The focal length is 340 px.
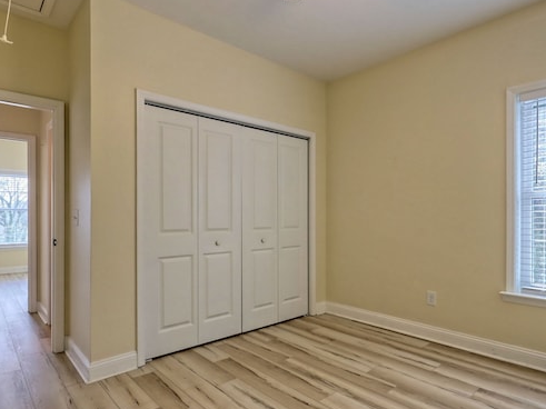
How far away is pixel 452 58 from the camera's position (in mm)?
2902

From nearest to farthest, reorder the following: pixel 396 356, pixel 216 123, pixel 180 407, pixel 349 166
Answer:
pixel 180 407 < pixel 396 356 < pixel 216 123 < pixel 349 166

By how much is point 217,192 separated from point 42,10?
6.17ft

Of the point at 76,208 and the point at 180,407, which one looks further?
the point at 76,208

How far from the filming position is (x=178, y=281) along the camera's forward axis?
9.44 feet

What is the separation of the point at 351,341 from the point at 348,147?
2073mm

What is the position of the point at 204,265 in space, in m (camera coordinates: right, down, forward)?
(-0.61, 0.54, 3.03)

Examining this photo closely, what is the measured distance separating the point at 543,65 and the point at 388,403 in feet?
8.64

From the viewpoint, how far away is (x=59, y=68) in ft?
9.81

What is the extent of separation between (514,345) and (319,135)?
280 cm

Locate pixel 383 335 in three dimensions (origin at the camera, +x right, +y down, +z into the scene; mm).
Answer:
(1067, 1264, 3128)

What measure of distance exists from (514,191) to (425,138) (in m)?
0.90

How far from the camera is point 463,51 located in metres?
2.83

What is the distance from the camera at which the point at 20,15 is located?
2802 millimetres

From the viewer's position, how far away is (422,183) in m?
3.09

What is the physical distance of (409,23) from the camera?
2752 millimetres

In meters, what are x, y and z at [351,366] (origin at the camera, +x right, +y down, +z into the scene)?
(0.61, 1.24, 2.49)

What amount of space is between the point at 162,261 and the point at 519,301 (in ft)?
9.29

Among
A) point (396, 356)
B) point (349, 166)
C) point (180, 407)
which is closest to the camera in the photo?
point (180, 407)

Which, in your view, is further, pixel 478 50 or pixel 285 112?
pixel 285 112

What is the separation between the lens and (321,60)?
11.4 feet

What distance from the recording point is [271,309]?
353 centimetres
